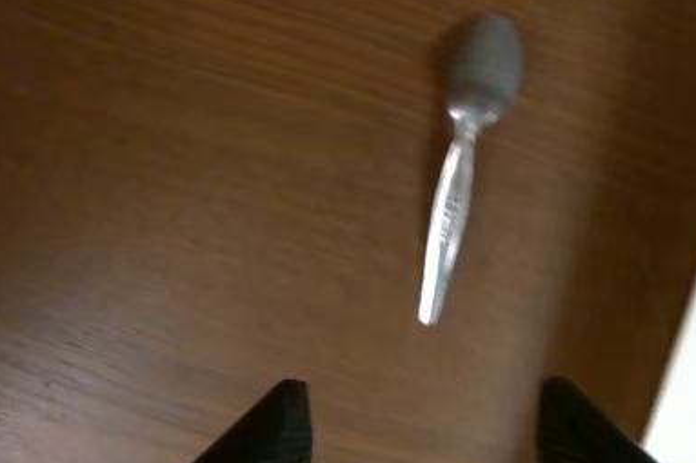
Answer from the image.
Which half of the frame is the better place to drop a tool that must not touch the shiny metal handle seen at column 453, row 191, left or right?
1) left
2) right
1) left
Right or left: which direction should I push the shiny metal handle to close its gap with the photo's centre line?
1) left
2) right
1) left
